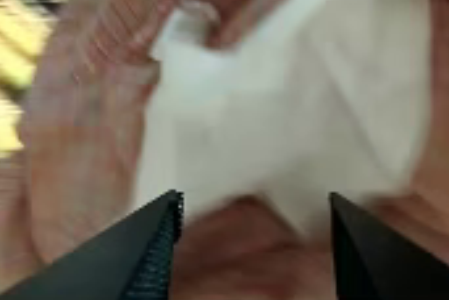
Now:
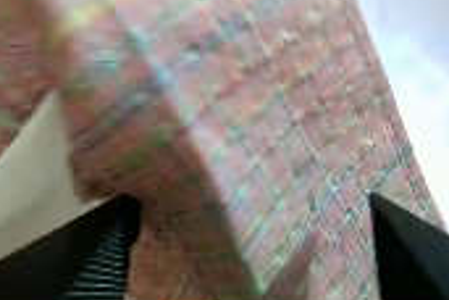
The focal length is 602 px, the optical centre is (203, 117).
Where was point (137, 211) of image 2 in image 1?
on the gripper
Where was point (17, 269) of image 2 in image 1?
on the gripper
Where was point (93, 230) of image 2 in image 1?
on the gripper
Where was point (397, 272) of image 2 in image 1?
on the gripper
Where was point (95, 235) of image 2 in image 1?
on the gripper
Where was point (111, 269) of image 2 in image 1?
on the gripper
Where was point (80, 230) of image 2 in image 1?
on the gripper
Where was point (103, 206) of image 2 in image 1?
on the gripper
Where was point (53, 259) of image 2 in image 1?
on the gripper
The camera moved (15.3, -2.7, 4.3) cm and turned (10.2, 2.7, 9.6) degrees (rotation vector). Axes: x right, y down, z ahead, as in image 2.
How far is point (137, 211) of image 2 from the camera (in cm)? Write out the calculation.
Same point in image 1: it moves with the camera, so can't triangulate
Depth ≈ 16.4 cm
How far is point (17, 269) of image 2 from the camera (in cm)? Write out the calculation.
Same point in image 1: it moves with the camera, so can't triangulate
Depth ≈ 11.5 cm
